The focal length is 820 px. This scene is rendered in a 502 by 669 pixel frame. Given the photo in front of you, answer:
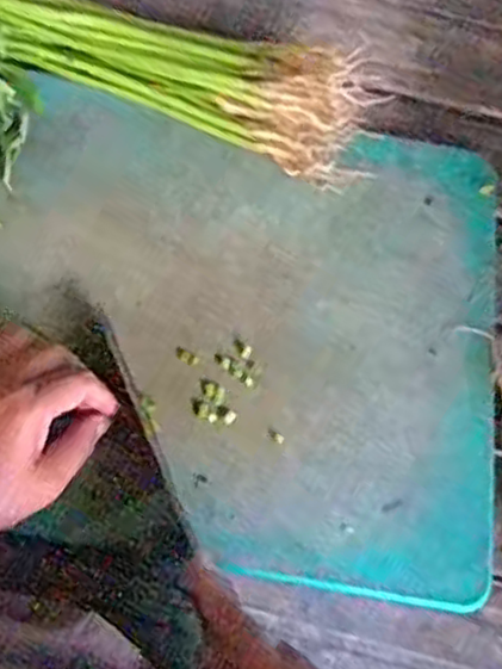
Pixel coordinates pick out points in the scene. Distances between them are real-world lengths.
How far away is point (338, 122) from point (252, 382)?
0.180 meters

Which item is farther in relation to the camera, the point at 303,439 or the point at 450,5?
the point at 450,5

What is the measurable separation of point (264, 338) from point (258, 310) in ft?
0.060

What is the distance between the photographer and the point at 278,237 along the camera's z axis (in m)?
0.537

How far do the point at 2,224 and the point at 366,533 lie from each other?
28.5cm

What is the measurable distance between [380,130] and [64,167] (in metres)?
0.220

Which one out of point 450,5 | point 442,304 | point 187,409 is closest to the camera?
point 187,409

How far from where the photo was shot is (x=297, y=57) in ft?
1.787

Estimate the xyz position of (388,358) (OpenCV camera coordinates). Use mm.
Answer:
(82, 14, 522)

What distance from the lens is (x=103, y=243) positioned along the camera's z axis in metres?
0.500

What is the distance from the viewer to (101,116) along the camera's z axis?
53.4cm

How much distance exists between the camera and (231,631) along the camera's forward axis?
383mm

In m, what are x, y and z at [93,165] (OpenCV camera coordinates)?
(-0.102, -0.109, 0.517)

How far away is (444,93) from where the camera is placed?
24.00 inches

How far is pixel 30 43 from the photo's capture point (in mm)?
534

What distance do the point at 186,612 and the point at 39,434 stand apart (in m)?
0.114

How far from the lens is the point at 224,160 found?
54.1 centimetres

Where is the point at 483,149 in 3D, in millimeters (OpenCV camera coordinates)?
(160, -131, 605)

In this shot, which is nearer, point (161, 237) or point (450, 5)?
point (161, 237)

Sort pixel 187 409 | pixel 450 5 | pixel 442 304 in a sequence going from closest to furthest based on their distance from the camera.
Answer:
1. pixel 187 409
2. pixel 442 304
3. pixel 450 5

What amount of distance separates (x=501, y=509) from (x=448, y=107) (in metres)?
0.281

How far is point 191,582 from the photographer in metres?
0.400

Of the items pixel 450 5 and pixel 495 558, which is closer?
pixel 495 558
